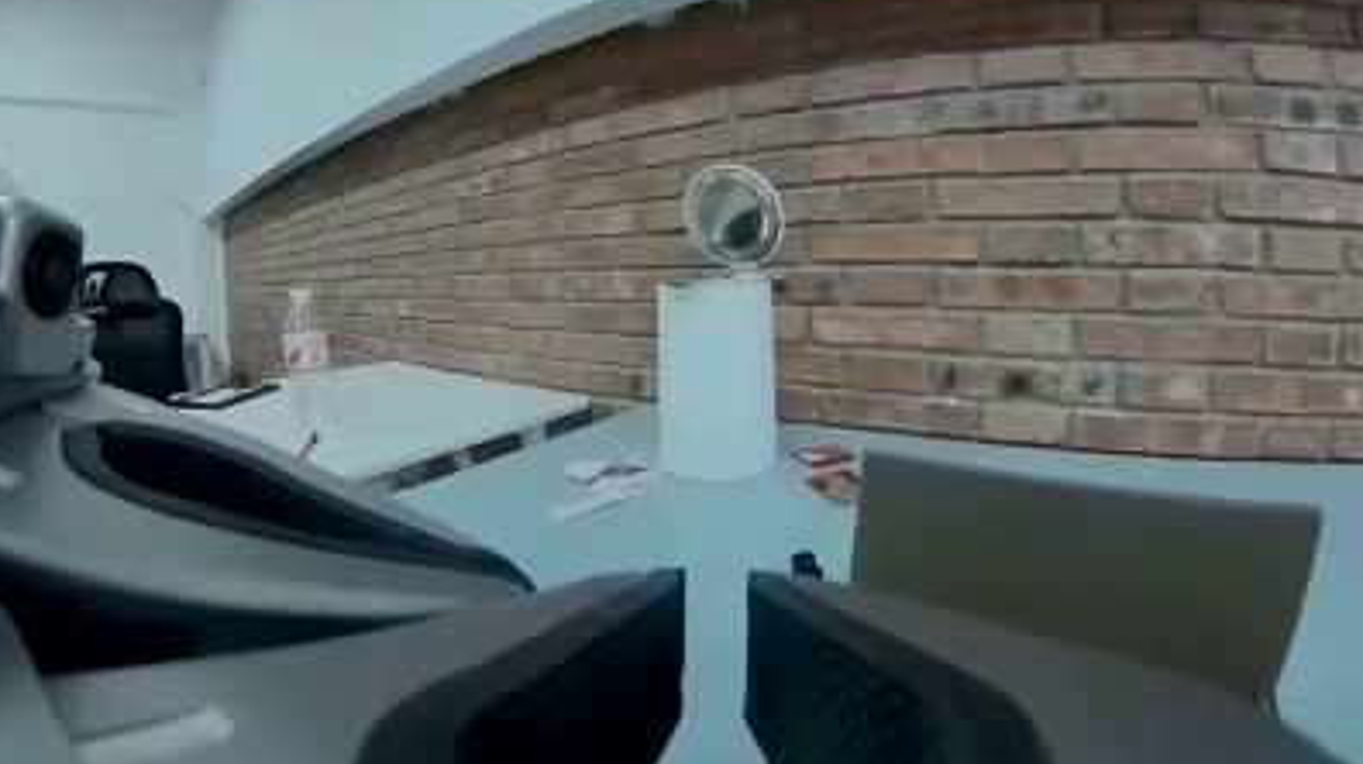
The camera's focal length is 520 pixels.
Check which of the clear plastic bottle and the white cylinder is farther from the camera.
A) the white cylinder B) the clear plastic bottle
B
